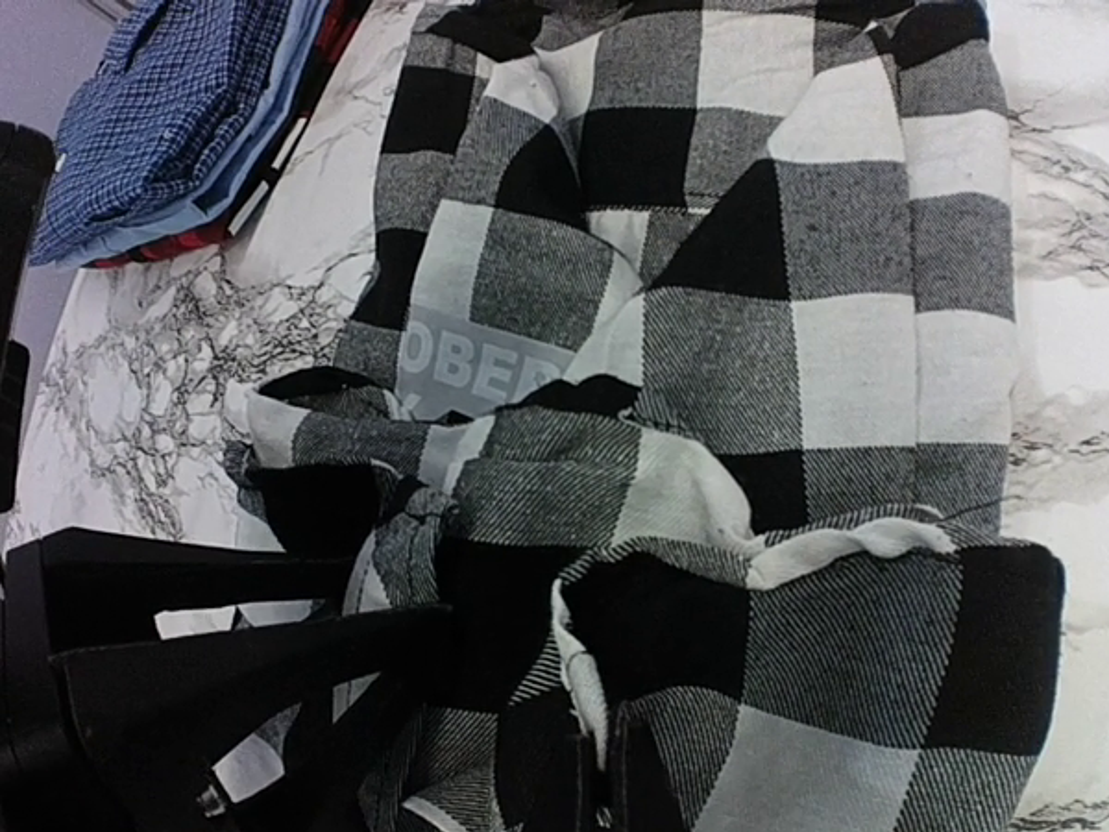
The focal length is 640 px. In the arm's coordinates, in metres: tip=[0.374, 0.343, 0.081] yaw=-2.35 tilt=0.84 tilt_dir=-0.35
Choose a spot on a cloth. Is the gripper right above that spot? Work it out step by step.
Cloth: pixel (597, 193)
Going straight down, the gripper lands at: (694, 706)
Offset right in the image ≈ -0.018 m
Offset up in the image ≈ 0.154 m
Image right, in the arm's axes = (cos(yaw), sin(yaw)) = (cos(-2.35), sin(-2.35)) = (-0.703, -0.711)
Image up, in the arm's axes = (-sin(yaw), cos(yaw)) = (0.711, -0.703)
Move = offset right * image right + offset up * image up = -0.018 * (-0.703, -0.711) + 0.154 * (0.711, -0.703) = (0.122, -0.095) m
Target = tip + move = (0.374, 0.343) + (0.122, -0.095) = (0.496, 0.248) m
Distance to move = sqrt(0.122^2 + (-0.095)^2) = 0.155 m
Lined up (within 0.02 m)? 0.155 >= 0.02, so no
